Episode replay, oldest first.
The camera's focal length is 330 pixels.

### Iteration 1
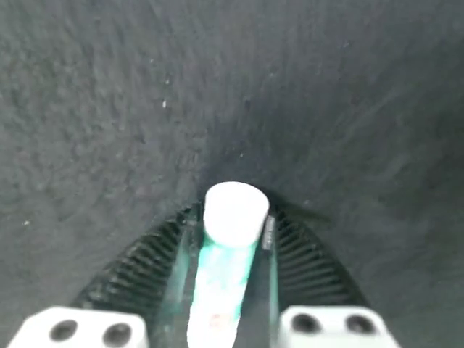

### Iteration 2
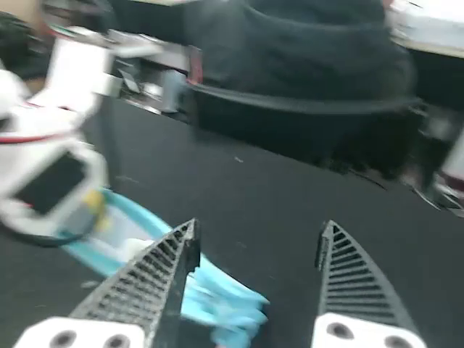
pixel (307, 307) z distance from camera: 334 mm
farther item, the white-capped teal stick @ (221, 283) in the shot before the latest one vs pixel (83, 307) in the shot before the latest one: The white-capped teal stick @ (221, 283) in the shot before the latest one
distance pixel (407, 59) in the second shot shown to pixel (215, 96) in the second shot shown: 360 mm
